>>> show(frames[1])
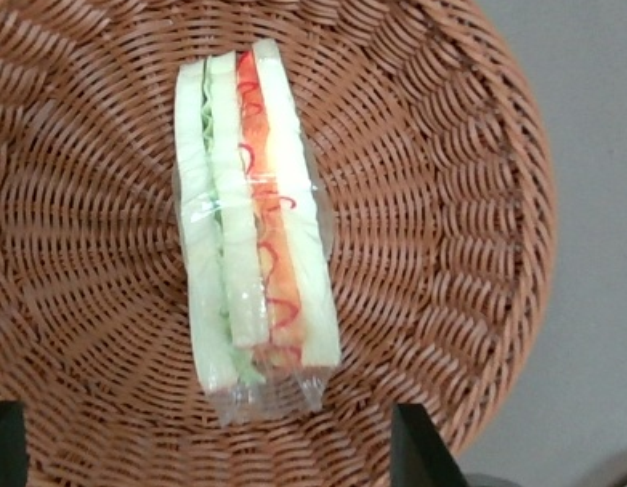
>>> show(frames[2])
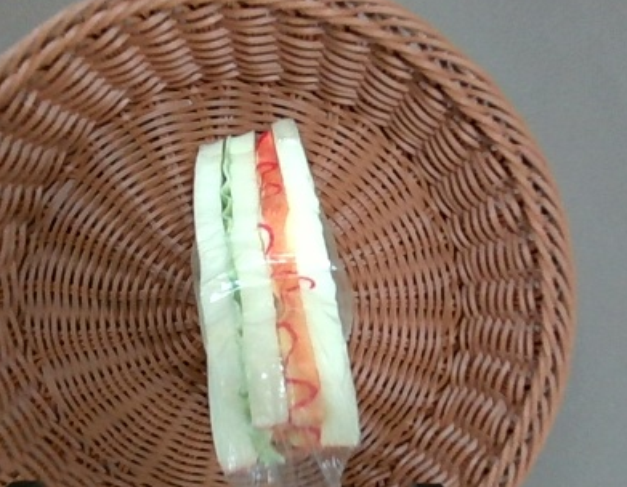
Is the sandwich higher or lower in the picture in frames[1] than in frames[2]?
higher
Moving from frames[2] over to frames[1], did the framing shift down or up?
down
